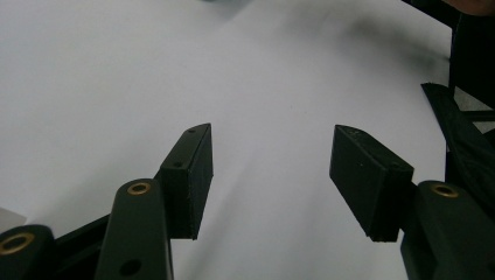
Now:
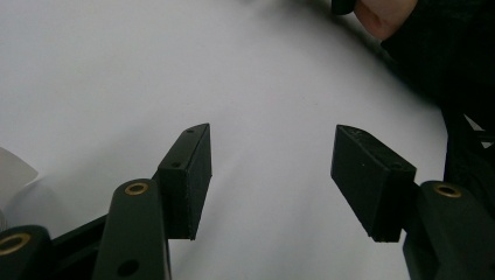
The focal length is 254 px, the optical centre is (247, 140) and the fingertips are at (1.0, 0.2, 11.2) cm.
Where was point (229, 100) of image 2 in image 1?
[225, 110]
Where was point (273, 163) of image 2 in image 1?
[274, 169]
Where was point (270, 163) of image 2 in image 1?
[270, 169]
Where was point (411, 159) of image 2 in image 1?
[409, 159]
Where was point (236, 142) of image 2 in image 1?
[235, 151]
